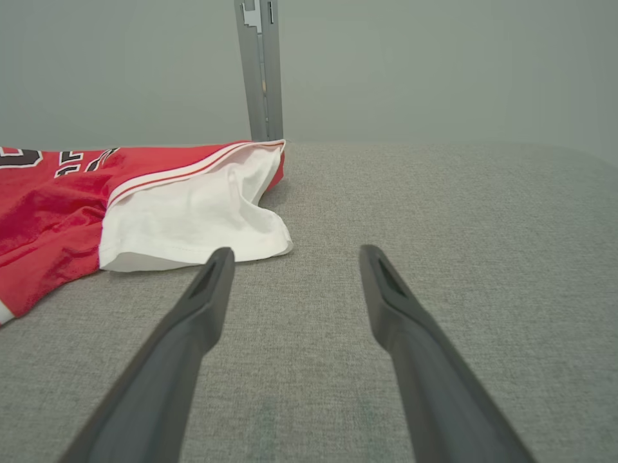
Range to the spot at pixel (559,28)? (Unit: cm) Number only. 58.7
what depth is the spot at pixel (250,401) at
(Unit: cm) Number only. 15.6
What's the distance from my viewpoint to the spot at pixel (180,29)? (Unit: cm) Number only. 58.0
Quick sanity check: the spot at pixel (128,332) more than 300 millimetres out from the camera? no
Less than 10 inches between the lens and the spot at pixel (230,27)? no
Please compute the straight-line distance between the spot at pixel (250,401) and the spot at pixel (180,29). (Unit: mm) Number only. 668
